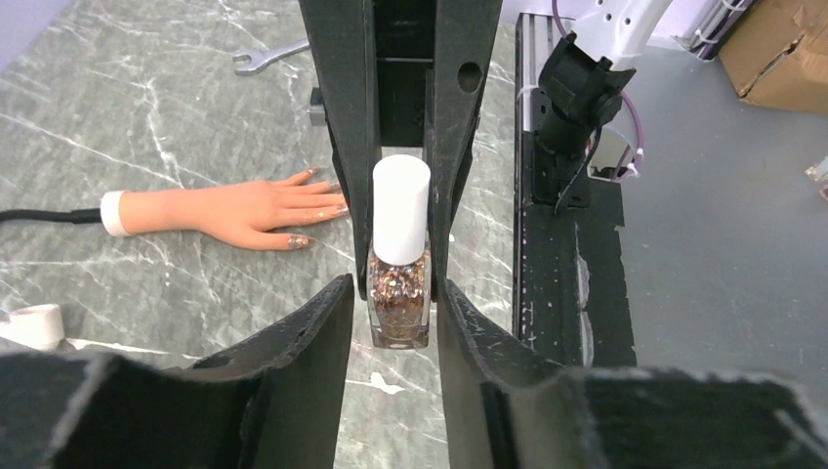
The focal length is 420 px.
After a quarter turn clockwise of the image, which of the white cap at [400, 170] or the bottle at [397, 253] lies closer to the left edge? The bottle
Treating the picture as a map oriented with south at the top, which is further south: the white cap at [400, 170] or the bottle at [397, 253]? The white cap
